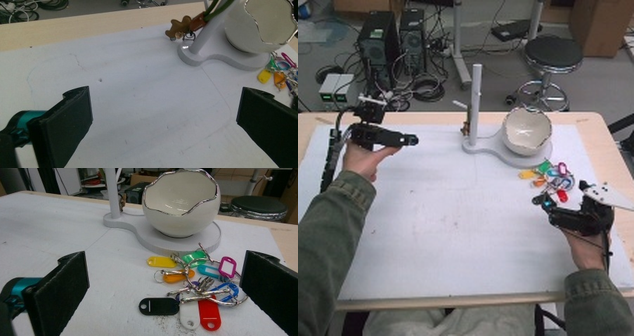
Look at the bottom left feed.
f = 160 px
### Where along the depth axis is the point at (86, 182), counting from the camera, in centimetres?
281.4 cm

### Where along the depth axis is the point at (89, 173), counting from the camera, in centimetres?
295.7 cm

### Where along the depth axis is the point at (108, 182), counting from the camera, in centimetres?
32.3 cm

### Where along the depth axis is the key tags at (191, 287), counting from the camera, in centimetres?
20.2 cm

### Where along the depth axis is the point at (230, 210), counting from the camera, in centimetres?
104.5 cm

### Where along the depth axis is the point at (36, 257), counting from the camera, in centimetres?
26.9 cm

